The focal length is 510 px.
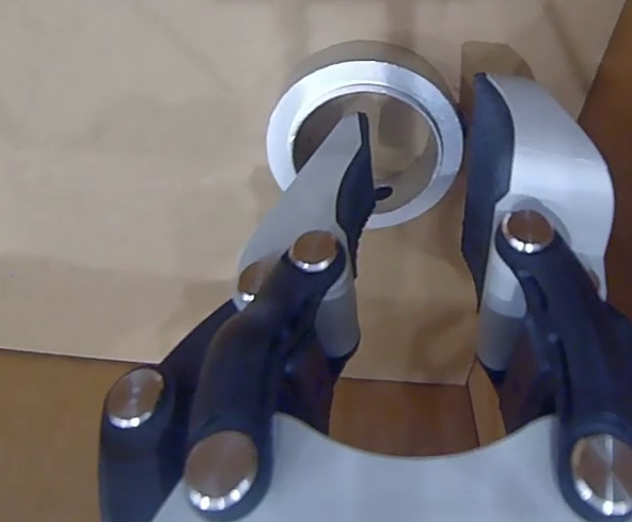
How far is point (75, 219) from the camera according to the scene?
165mm

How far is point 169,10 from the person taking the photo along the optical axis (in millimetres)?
118

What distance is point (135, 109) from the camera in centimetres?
13.8

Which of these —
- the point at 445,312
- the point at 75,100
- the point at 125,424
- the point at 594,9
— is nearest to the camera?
the point at 125,424

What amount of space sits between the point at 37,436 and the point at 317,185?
0.459 feet

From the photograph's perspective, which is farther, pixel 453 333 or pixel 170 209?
pixel 453 333

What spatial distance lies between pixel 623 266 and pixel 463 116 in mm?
54

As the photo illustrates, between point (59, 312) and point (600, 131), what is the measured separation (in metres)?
0.178

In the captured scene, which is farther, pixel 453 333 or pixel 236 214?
pixel 453 333

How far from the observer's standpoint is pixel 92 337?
0.662ft

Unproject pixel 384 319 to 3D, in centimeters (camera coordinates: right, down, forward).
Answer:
(2.2, 2.0, 18.4)

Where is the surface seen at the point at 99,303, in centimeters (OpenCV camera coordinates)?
(-6.9, 1.2, 18.9)

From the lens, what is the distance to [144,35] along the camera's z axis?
0.405 ft

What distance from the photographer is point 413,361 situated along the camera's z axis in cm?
19.8

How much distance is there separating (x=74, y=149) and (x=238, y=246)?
0.052 m

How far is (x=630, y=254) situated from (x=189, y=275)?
0.130 metres

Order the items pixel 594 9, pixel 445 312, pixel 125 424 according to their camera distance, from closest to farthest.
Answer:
pixel 125 424 → pixel 594 9 → pixel 445 312

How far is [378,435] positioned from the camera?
19.7 cm

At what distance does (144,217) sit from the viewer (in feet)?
0.533

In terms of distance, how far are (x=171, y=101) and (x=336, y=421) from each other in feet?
0.407

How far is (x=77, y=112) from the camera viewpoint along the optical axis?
0.140 m

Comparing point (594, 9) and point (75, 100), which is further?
point (75, 100)

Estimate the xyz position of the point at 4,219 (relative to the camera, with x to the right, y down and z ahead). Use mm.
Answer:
(-90, -13, 168)
